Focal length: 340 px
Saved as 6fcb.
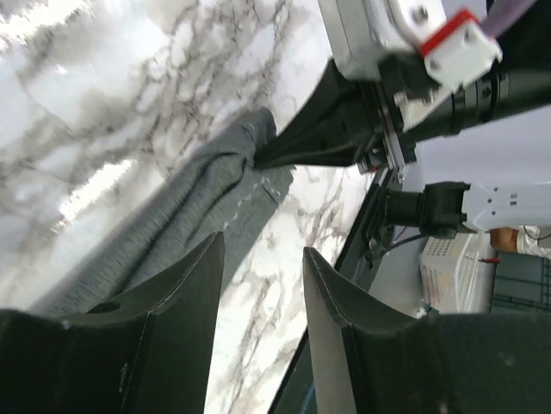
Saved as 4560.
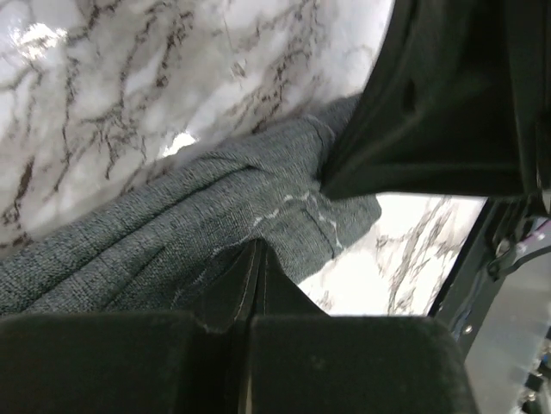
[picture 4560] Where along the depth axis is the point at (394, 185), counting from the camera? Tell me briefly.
14.2 cm or so.
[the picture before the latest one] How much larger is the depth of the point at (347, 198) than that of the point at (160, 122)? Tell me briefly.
Close to 26.2 cm.
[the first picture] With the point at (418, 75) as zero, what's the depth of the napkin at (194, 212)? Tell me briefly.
About 9.8 cm further away.
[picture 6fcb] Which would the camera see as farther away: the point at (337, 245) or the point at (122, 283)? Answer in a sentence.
The point at (337, 245) is farther.
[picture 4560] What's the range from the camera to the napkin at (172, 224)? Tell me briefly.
Looks like 11.8 cm.
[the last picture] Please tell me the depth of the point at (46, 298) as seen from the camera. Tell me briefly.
About 10.1 cm.
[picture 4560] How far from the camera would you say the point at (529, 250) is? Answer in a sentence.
The point at (529, 250) sits about 45.6 cm away.
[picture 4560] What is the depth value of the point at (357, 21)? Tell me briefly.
Depth: 17.5 cm.
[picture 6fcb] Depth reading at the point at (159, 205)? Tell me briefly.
22.0 cm.
